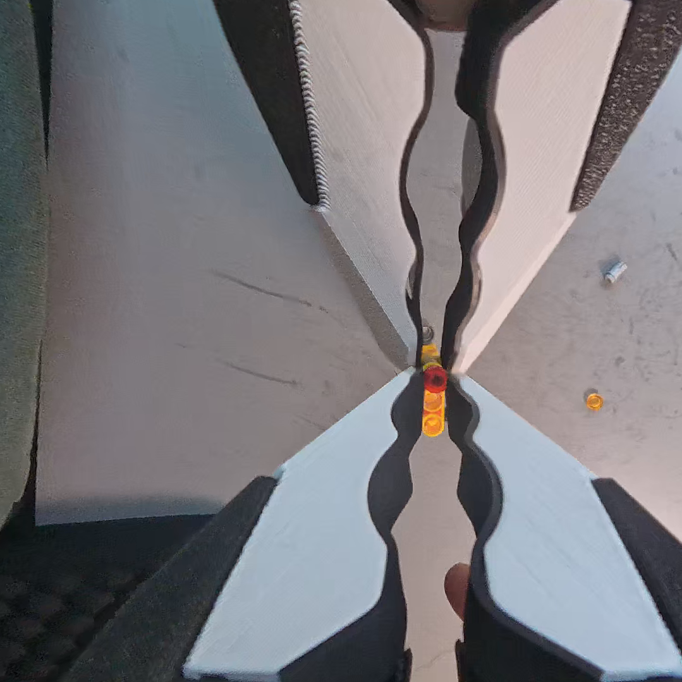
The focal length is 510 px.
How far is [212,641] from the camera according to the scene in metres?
0.065

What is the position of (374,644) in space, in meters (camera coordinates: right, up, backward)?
(0.004, -0.041, -0.064)

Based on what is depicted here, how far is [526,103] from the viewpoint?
112 millimetres

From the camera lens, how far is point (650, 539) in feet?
0.228

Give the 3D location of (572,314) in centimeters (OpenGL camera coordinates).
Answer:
(11.2, 1.3, -23.4)

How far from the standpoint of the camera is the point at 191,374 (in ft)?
0.813

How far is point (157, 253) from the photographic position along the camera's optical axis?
24.1 centimetres

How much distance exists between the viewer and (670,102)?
0.718 ft

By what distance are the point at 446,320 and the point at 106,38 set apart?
6.74 inches

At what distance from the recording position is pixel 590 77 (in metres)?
0.108

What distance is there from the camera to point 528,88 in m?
0.110

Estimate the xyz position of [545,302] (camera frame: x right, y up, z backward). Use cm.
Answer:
(9.8, 1.8, -23.4)

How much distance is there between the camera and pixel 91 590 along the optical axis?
24.4cm

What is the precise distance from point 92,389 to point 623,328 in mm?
248
